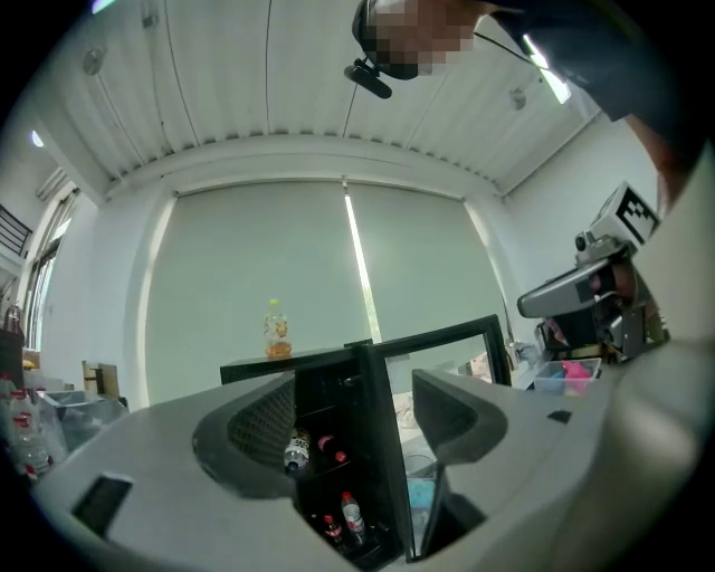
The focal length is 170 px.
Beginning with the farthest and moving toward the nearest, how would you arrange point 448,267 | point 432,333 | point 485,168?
point 485,168
point 448,267
point 432,333

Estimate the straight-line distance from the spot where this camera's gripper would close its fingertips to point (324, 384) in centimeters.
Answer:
42.6

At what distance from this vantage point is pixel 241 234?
3.686 feet

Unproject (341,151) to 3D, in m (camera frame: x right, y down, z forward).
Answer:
(-0.152, -1.302, 1.329)

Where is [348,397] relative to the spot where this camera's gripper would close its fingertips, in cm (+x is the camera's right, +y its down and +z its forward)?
(-3.7, 28.1, 35.2)

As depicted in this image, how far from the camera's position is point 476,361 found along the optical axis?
0.40m

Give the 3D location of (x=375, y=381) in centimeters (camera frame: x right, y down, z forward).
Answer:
(4.9, 24.6, 40.8)

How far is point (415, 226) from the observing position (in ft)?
5.11

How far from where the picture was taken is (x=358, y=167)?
1.45m

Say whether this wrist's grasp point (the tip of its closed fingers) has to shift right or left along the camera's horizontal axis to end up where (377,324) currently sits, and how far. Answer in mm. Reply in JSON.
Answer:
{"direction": "right", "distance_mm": 133}

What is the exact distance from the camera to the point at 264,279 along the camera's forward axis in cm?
107.3

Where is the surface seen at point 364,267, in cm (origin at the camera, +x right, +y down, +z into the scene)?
(5.7, -16.0, 128.4)

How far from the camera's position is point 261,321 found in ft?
3.26

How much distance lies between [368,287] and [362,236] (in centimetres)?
45.1

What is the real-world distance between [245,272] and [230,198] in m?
0.78

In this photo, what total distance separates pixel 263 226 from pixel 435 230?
1625 mm

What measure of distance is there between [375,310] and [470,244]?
4.854ft

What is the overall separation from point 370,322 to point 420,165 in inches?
69.65

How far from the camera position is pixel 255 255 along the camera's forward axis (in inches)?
43.50

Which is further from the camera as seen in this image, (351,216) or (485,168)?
(485,168)

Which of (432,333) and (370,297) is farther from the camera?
(370,297)

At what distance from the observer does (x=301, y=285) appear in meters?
1.13

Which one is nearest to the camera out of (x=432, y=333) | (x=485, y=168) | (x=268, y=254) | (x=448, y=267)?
(x=432, y=333)

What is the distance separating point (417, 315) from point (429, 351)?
0.90m

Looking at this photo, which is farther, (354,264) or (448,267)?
(448,267)

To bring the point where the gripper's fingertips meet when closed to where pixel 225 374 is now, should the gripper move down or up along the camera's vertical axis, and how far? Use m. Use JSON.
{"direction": "down", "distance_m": 0.133}

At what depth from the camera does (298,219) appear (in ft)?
4.18
